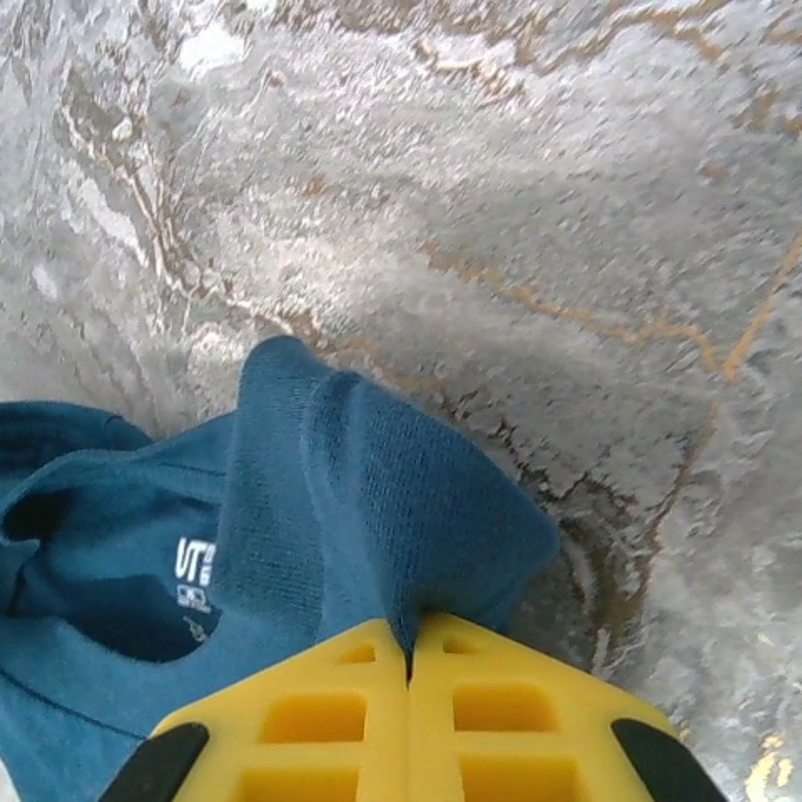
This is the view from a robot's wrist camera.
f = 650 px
- the t-shirt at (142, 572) depth from viewpoint: 20.1 cm
- the t-shirt offset left or right of the fingertips: 8.0 cm left
